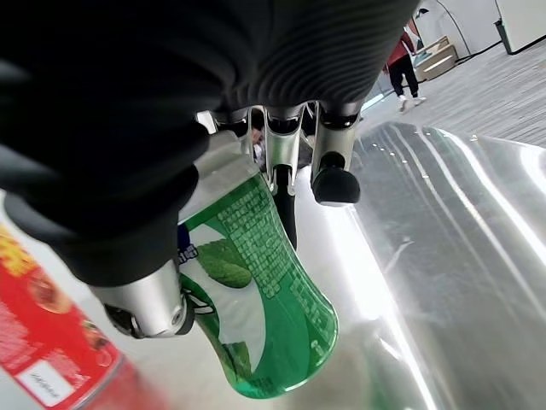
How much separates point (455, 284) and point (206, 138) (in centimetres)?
14.0

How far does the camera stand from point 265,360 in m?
0.113

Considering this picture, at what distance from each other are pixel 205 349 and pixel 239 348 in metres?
0.104

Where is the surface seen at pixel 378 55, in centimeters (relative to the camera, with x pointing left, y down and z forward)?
(-3.1, -4.2, 6.9)

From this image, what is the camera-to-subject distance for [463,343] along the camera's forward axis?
0.107m

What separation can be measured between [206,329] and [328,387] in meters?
0.065

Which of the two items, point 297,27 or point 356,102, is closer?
point 297,27

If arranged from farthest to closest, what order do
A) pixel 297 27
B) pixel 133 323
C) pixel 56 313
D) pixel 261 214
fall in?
pixel 56 313
pixel 261 214
pixel 133 323
pixel 297 27

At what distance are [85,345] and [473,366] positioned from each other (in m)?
0.272

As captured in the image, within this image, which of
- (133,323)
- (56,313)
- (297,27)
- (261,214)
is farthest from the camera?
(56,313)

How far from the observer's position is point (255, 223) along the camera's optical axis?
4.19 inches

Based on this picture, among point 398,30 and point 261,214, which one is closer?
point 398,30

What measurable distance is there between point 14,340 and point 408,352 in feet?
0.919

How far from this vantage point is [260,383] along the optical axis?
0.371 feet

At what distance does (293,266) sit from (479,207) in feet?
0.448

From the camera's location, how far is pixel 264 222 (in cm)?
10.9

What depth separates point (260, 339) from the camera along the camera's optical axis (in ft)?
0.369

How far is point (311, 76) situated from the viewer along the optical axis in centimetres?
7.5

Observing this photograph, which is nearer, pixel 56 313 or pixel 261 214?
pixel 261 214

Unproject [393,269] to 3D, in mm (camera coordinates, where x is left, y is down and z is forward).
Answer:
(-84, 31, 164)

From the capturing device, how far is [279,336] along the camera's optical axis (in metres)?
0.114

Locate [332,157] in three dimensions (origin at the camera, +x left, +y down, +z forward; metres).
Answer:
(-0.035, -0.029, 0.127)

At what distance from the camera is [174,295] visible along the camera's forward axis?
8.7 centimetres
